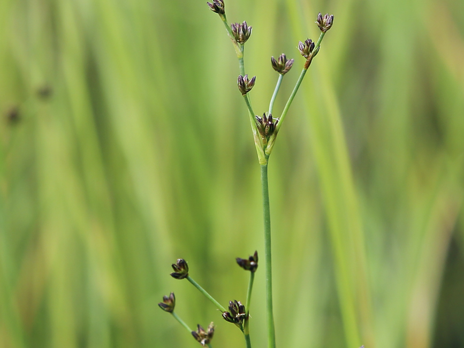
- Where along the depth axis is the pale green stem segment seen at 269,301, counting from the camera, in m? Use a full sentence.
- The range from the camera to the pale green stem segment seen at 269,301 is 0.193 meters.
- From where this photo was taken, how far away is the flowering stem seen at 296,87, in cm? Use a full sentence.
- From the viewpoint of this photo, the flowering stem seen at 296,87 is 19.8 centimeters away.
